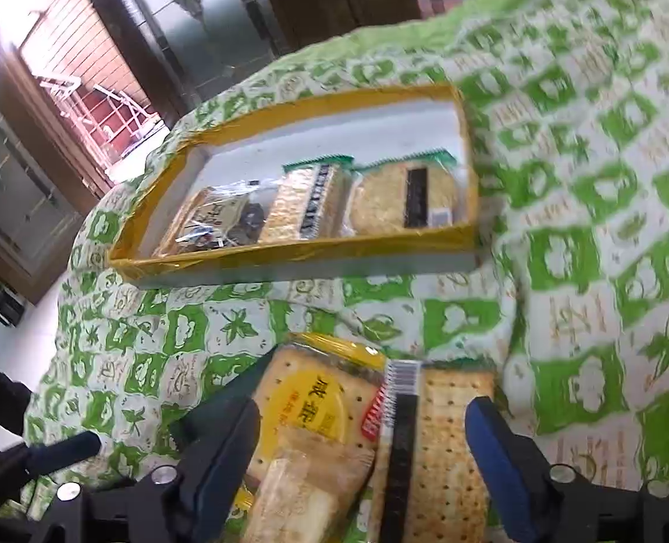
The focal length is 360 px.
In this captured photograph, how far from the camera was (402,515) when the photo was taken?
0.364 ft

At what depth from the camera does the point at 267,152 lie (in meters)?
0.353

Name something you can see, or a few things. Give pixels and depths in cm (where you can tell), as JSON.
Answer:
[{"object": "yellow-labelled cracker packet", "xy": [316, 401], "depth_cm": 16.1}, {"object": "small clear biscuit packet", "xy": [286, 520]}, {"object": "cloth", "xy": [657, 240], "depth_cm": 13.0}]

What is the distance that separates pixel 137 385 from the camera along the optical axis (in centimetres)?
23.5

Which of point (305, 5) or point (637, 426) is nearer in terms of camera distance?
point (637, 426)

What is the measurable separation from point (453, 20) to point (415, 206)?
441mm

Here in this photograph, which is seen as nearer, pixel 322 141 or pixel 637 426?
pixel 637 426

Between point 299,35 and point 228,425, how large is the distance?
117.9 cm

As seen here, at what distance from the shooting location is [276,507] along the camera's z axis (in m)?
0.133

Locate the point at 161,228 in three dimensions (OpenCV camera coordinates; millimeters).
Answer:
(-176, -46, 331)

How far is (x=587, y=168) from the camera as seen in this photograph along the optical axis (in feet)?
0.606

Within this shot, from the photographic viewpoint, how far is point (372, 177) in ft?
0.827

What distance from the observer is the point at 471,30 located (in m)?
0.370

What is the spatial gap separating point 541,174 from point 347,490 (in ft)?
0.736

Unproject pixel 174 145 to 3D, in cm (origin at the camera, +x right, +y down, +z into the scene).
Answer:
(-19.2, -15.4, 38.0)

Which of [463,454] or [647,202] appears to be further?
[647,202]

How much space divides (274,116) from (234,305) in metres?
0.216

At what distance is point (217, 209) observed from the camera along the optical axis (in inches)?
10.65
